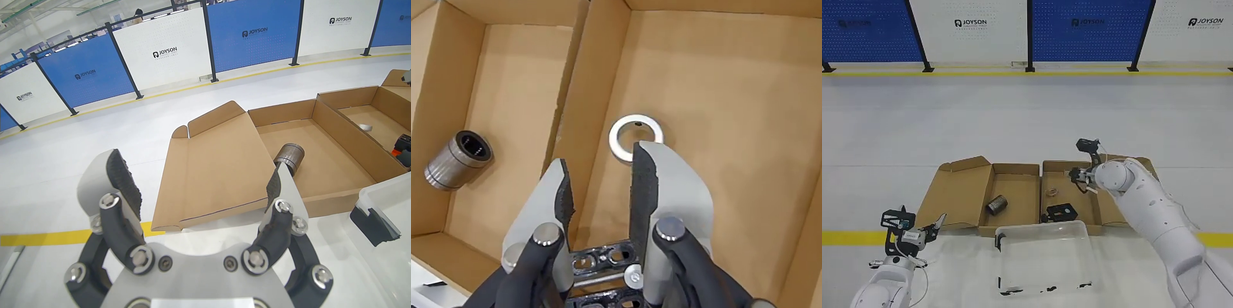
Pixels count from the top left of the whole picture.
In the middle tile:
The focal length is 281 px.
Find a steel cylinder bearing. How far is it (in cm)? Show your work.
Pixel: (459, 159)
Endpoints: (434, 187), (483, 138)
Size in the image = sqrt((483 - 434)^2 + (187 - 138)^2) = 69 px
Real size ≈ 8.4 cm
Distance = focal length * real size / size in the image = 281 * 8.4 / 69 = 34.2 cm
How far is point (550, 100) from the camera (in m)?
0.327
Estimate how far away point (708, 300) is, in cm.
6.9
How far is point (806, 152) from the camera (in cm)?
21.7
